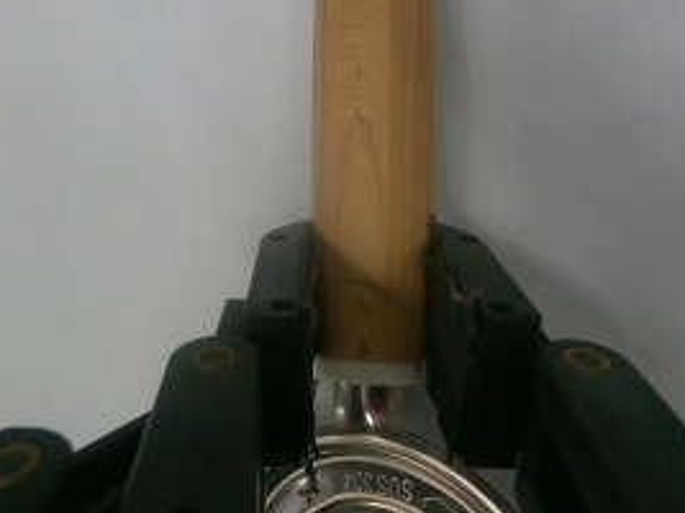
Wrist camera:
### How far does the camera sit from point (x=191, y=291)?
around 0.121 m

### Is it more than 0.04 m from the camera to the handle at (x=373, y=170)? (Y/N)
Y

### Which sits in front relative to the camera, point (x=219, y=75) or point (x=293, y=452)?
point (x=293, y=452)

### i need the depth for point (x=473, y=344)
around 0.074 m

### what's the real distance point (x=283, y=447) to the handle at (x=373, y=170)
around 0.044 m

### Is point (x=283, y=447) or point (x=26, y=421) the nearer one?
point (x=283, y=447)

